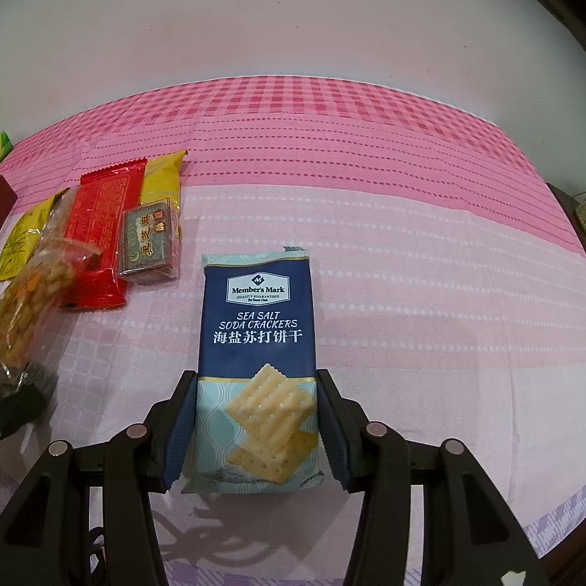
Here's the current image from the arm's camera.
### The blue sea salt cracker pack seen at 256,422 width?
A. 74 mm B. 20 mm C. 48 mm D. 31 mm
C

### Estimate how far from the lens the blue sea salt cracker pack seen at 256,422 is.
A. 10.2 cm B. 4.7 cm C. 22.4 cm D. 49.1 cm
A

